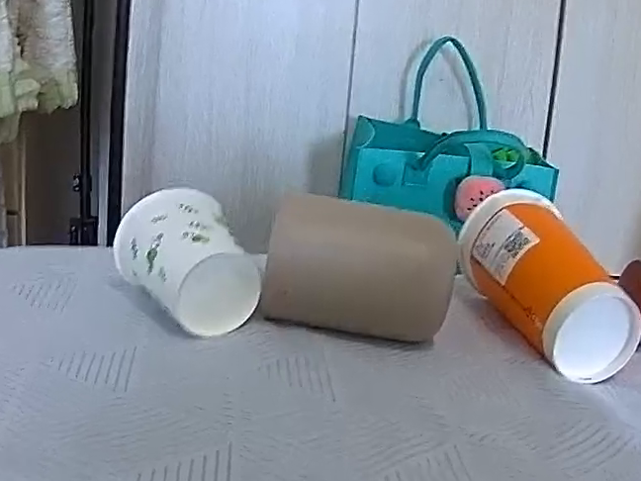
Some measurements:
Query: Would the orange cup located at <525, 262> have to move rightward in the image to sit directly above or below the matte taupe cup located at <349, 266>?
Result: no
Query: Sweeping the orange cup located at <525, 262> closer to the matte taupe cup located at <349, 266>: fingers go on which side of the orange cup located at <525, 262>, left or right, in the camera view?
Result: right
